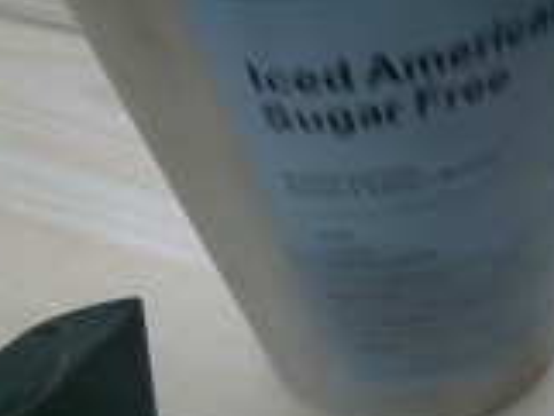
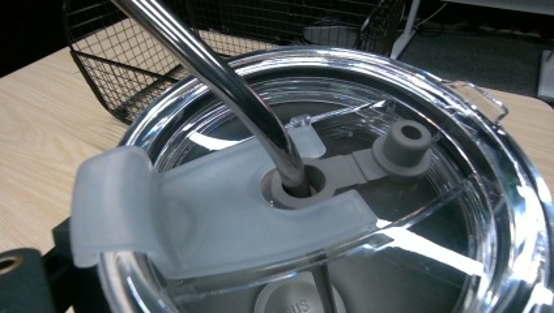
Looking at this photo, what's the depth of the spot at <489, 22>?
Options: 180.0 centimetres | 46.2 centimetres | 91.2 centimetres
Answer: 180.0 centimetres
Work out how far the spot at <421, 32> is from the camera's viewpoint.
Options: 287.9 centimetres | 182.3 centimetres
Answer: 182.3 centimetres
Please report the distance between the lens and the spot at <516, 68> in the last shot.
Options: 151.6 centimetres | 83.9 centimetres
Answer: 151.6 centimetres
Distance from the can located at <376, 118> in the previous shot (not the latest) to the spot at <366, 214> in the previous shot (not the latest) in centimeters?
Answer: 2.0 centimetres
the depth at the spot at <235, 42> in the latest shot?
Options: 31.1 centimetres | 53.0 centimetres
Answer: 53.0 centimetres
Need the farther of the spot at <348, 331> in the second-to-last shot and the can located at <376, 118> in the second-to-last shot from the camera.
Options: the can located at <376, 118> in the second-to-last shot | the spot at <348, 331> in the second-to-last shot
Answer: the spot at <348, 331> in the second-to-last shot
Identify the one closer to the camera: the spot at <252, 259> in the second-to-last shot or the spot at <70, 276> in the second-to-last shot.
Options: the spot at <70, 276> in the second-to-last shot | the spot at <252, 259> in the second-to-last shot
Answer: the spot at <252, 259> in the second-to-last shot
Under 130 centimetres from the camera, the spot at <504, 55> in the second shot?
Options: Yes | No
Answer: No
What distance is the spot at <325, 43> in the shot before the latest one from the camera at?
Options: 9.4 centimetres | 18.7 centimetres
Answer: 9.4 centimetres
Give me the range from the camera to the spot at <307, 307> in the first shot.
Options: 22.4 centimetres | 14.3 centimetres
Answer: 14.3 centimetres
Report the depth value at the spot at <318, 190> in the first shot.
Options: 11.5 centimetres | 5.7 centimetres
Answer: 11.5 centimetres
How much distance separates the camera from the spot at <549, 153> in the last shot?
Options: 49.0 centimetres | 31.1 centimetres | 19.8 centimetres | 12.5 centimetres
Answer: 31.1 centimetres
